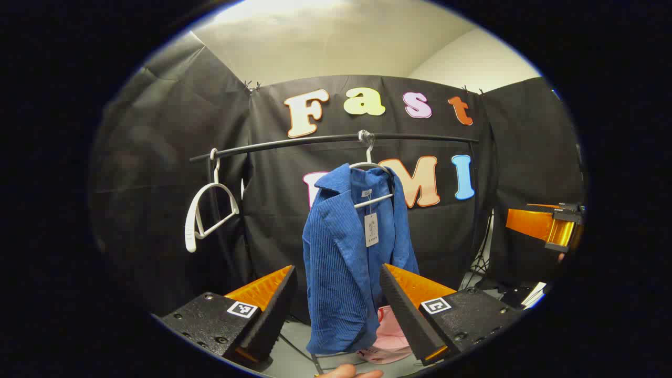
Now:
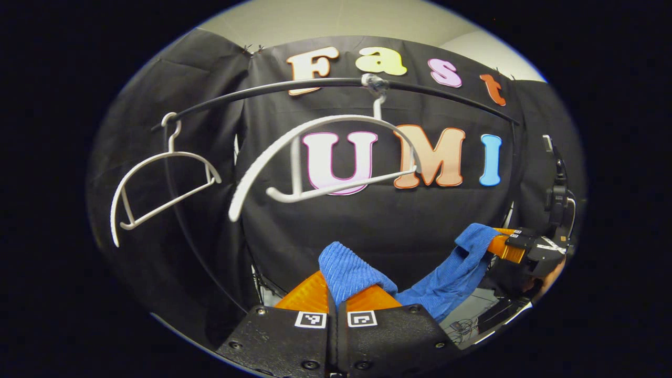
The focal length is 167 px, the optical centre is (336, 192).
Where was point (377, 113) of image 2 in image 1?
[369, 158]
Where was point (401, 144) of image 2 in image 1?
hidden
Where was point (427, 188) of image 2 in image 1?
[410, 209]
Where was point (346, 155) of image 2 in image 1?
hidden
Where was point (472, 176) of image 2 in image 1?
[447, 194]
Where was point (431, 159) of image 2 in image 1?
[411, 185]
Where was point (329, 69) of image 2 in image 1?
[322, 112]
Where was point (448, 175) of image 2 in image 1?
[426, 196]
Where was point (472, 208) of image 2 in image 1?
[453, 220]
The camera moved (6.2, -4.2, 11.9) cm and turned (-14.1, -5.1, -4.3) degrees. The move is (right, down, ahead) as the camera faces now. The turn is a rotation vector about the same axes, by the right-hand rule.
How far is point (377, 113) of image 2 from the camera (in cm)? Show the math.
Same point in image 1: (369, 158)
Lens distortion: too large to triangulate
Estimated depth ≈ 21.9 cm
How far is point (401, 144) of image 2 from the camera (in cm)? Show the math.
Same point in image 1: hidden, so can't triangulate
Estimated depth ≈ 62.3 cm
